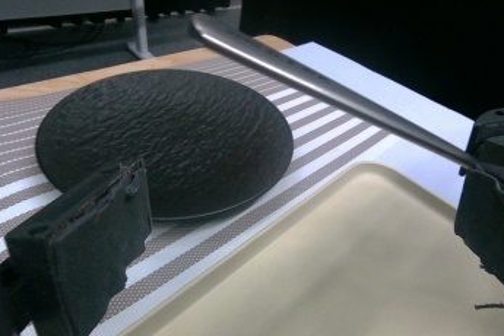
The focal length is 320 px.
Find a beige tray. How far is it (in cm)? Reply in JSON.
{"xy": [360, 268], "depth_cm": 22.7}
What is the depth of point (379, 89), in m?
0.457
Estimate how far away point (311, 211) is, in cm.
25.7
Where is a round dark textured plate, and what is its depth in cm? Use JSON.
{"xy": [181, 119], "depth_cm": 31.1}
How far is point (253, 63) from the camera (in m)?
0.074
